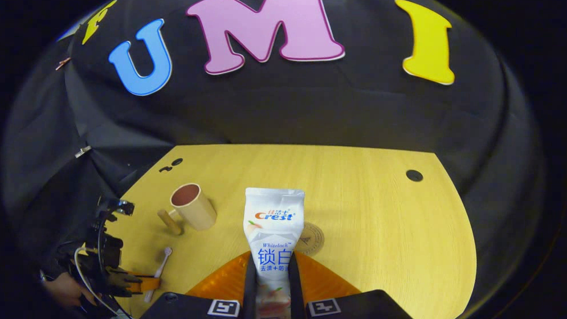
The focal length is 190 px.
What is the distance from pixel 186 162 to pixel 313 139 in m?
0.503

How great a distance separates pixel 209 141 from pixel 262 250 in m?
0.692

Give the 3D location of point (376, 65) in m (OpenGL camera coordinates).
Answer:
(0.239, 0.276, -0.364)

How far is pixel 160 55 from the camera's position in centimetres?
38.2

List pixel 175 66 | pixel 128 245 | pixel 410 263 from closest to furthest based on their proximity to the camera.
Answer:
pixel 410 263 < pixel 128 245 < pixel 175 66

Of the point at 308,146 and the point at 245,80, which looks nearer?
the point at 245,80

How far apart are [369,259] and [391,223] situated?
0.112 meters

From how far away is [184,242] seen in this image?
338 mm

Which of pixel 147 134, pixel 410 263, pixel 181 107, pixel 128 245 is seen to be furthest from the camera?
pixel 147 134

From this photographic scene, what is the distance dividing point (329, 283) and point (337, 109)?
498mm

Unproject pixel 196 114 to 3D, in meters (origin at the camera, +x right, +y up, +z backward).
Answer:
(-0.307, 0.188, -0.585)

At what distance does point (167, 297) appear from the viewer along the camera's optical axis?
1.96 inches

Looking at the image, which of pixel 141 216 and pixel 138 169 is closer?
pixel 141 216

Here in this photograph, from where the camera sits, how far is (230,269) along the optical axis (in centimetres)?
10.0

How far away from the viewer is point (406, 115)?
44.5cm

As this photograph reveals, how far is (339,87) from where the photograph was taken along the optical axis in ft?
1.441

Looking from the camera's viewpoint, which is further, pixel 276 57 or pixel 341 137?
pixel 341 137

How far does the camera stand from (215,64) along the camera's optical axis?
416 millimetres

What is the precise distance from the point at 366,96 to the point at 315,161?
0.275 m

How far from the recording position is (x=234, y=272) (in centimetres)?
9.7

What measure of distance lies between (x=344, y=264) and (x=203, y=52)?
658 millimetres

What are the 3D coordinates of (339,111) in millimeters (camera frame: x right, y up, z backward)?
(165, 159, -501)

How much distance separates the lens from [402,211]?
35.2cm
